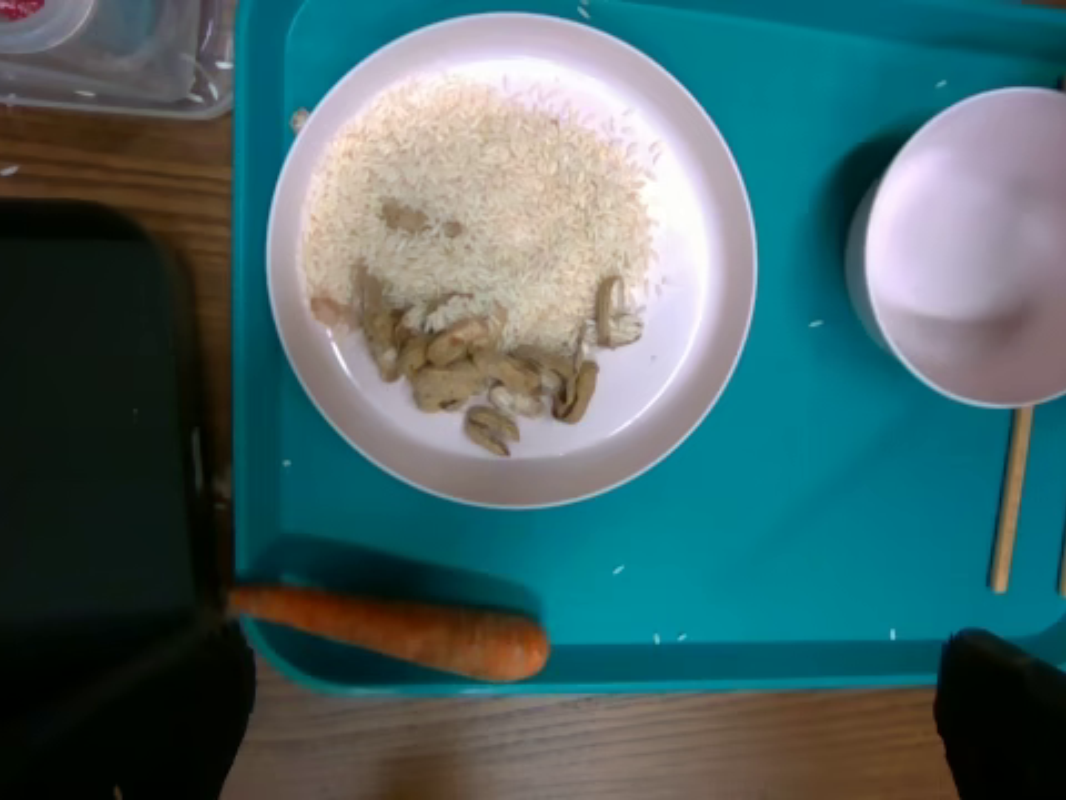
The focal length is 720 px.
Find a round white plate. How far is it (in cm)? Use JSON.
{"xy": [518, 52], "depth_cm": 26.9}
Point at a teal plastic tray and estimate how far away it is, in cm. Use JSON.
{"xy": [785, 554], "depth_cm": 33.1}
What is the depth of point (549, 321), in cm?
28.7
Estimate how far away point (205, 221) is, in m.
0.28
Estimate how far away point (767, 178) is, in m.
0.30
